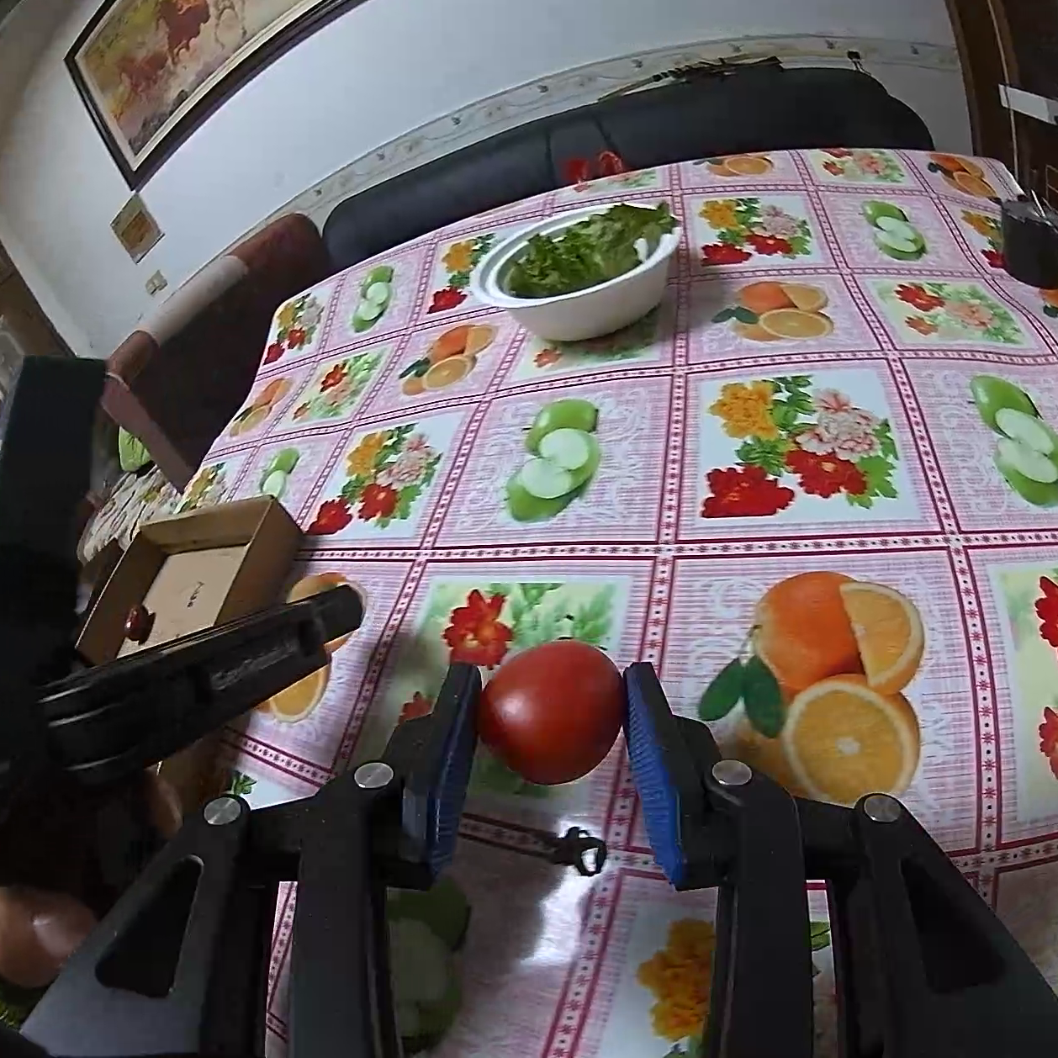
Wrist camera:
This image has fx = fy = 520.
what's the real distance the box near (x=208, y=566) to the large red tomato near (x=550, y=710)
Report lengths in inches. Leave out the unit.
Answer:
13.4
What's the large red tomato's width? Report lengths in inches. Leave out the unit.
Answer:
1.3
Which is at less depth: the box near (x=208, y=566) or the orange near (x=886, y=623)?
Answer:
orange
